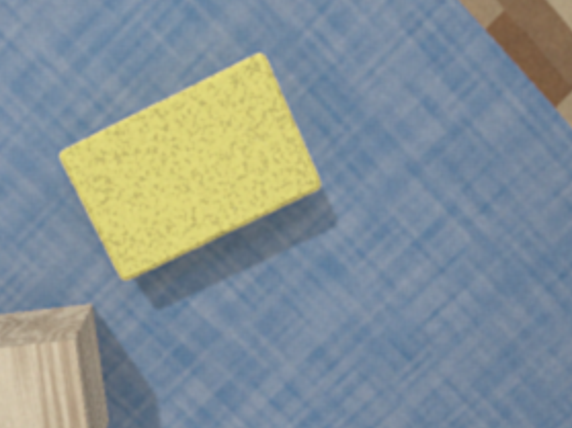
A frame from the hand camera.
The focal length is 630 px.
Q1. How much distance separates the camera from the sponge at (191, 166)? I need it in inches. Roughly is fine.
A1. 10 inches.

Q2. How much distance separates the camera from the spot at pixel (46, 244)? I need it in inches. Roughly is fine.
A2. 11 inches.

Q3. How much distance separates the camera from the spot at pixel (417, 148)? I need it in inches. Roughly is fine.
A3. 12 inches.

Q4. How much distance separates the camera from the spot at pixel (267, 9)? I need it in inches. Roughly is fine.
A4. 11 inches.

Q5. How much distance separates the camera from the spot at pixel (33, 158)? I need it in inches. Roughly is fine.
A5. 11 inches.

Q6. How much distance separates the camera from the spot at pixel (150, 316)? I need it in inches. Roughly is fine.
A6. 11 inches.

